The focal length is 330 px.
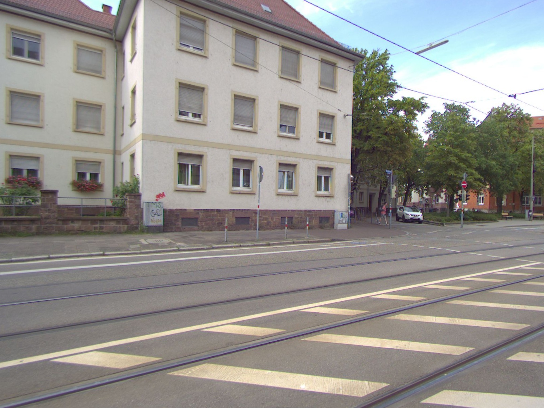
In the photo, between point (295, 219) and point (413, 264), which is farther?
point (295, 219)

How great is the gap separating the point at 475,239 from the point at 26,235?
17.1 metres

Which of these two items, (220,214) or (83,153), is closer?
(220,214)

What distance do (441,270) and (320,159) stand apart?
12616mm

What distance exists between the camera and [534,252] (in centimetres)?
1061

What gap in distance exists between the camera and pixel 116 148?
19312mm

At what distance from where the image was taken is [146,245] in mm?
11079

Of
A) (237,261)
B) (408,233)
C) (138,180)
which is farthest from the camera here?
(408,233)

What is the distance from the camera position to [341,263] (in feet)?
26.8

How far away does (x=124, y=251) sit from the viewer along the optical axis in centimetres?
987

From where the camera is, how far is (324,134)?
2309cm

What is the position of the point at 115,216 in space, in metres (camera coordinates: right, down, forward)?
(-6.40, 0.48, 13.92)

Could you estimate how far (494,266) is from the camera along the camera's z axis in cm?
806

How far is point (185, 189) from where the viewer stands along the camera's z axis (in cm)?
1539

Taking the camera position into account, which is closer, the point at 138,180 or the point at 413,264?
the point at 413,264

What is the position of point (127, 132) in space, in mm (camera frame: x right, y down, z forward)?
(-7084, -3398, 16780)

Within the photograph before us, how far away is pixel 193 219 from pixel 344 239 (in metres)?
6.94

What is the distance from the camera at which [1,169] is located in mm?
16686

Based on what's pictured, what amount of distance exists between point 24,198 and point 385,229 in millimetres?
18086

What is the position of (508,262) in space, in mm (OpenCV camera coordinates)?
(6342, 1501, 8756)

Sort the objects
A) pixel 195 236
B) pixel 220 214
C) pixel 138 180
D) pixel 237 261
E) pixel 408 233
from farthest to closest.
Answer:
pixel 408 233, pixel 220 214, pixel 138 180, pixel 195 236, pixel 237 261

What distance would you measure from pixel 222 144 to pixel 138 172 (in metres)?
4.03

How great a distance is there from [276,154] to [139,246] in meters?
9.24
